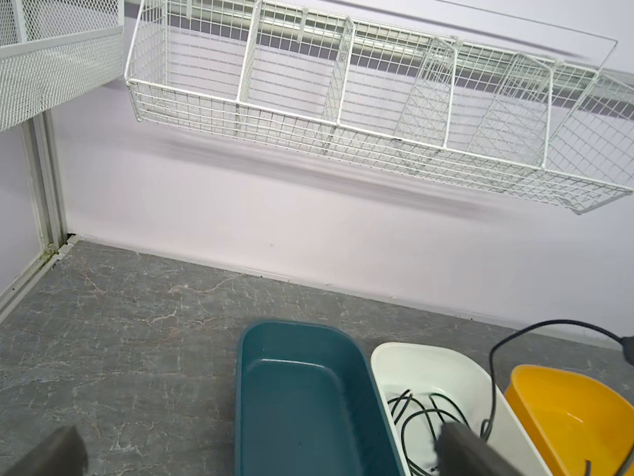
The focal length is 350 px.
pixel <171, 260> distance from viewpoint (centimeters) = 60
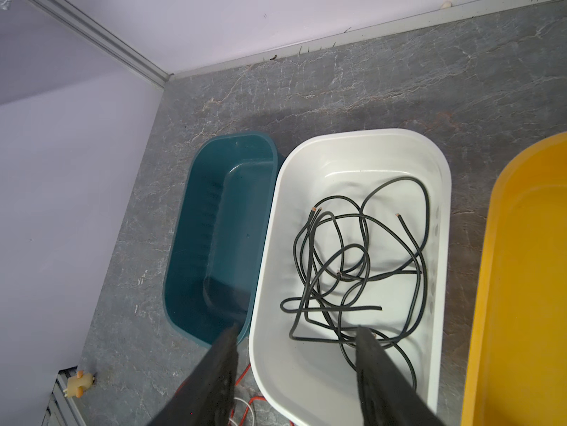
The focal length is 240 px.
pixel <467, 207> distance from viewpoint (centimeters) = 21
